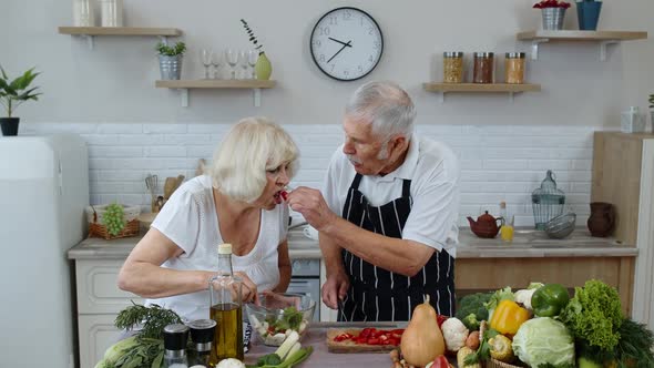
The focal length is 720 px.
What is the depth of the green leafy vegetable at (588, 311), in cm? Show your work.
Edge pixels: (563, 309), (619, 342)
Actual size ≈ 16.5 cm
Size in the image = sqrt((619 - 563)^2 + (342 - 309)^2) = 65 px
Distance from the camera = focal length * actual size / size in the image = 720 * 16.5 / 65 = 182.8 cm
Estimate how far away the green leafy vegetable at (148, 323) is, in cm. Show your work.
Edge pixels: (117, 315), (183, 322)
Actual size ≈ 19.2 cm
Size in the image = sqrt((183 - 117)^2 + (322 - 315)^2) = 66 px
Distance from the camera = focal length * actual size / size in the image = 720 * 19.2 / 66 = 209.5 cm
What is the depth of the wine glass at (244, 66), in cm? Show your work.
Edge pixels: (244, 50), (243, 78)
Actual size ≈ 18.4 cm
Size in the image = sqrt((244 - 243)^2 + (78 - 50)^2) = 28 px
Distance from the camera = focal length * actual size / size in the image = 720 * 18.4 / 28 = 473.1 cm
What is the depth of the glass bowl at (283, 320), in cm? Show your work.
Edge pixels: (245, 309), (314, 309)
Actual size ≈ 22.3 cm
Size in the image = 314 - 245 = 69 px
Distance from the camera = focal length * actual size / size in the image = 720 * 22.3 / 69 = 232.7 cm
